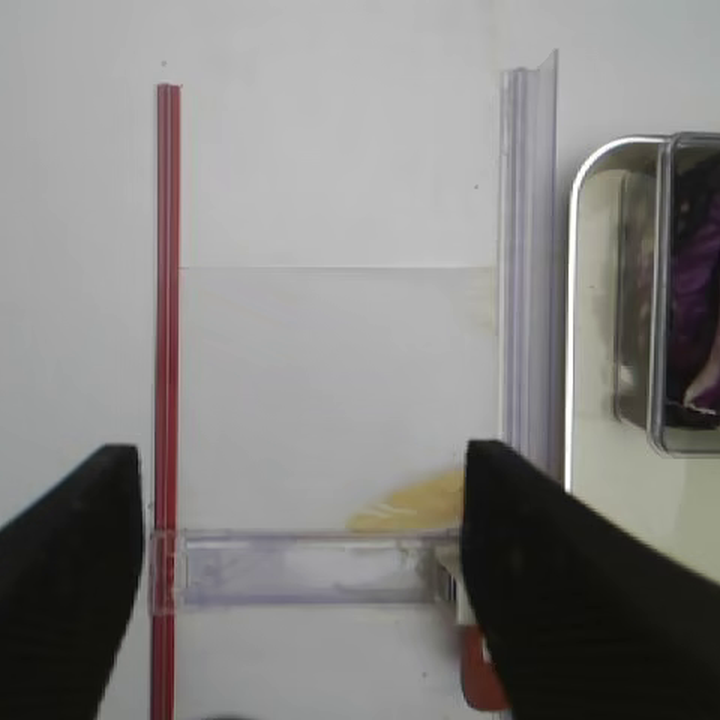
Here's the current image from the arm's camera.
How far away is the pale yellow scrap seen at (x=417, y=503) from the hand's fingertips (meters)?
0.246
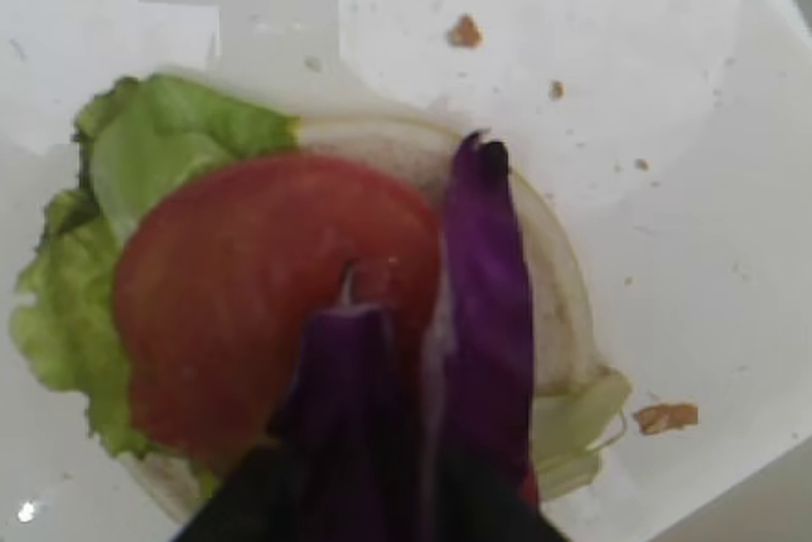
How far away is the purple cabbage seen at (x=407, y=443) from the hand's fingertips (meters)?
0.014
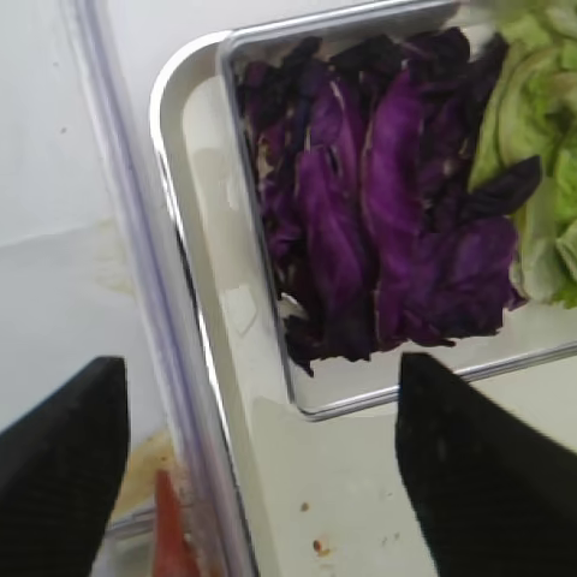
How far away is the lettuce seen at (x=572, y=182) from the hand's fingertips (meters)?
0.181
